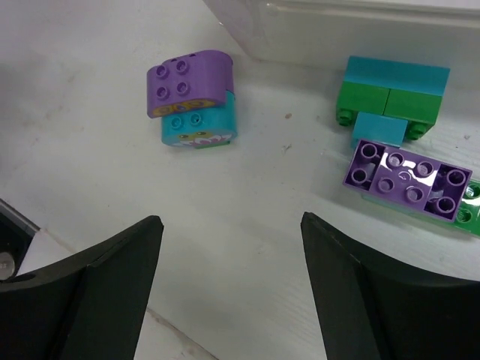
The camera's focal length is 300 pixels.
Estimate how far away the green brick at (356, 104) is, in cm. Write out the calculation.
Real size ≈ 3.1 cm
Edges: (337, 102), (384, 109)
Size in the image = √((384 - 337)² + (109 - 102)²) = 48 px
Depth = focal length · real size / size in the image = 300 · 3.1 / 48 = 19.4 cm
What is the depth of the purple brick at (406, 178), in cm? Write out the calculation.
Real size ≈ 3.1 cm
Edges: (398, 204), (415, 154)
Size in the image = √((415 - 398)² + (204 - 154)²) = 53 px
Depth = focal length · real size / size in the image = 300 · 3.1 / 53 = 17.5 cm
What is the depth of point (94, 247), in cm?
10.2
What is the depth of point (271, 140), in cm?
25.1
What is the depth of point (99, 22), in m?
0.326
